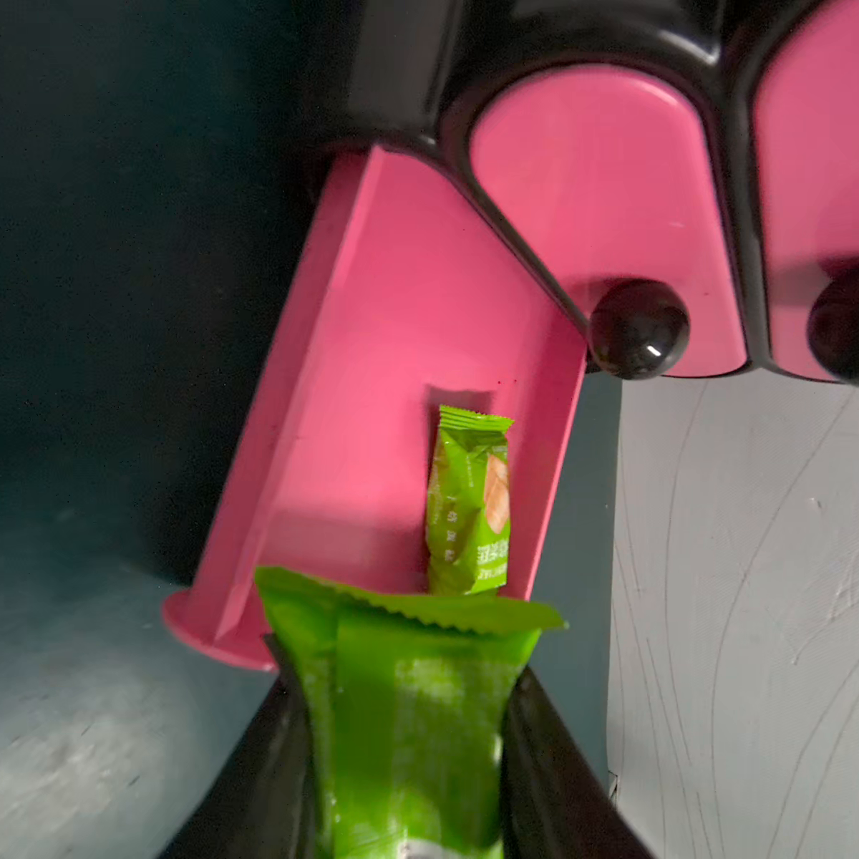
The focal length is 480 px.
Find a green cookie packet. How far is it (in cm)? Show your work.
Position in the image: (467, 490)
Edges: (427, 500), (509, 502)
Span in pixels = √((509 - 427)² + (502 - 500)²) = 82 px
Physical span ≈ 3.5 cm
Depth = focal length · physical span / span in pixels = 480 · 3.5 / 82 = 20.5 cm
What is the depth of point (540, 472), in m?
0.24
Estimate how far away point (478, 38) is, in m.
0.10
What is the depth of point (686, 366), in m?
0.20
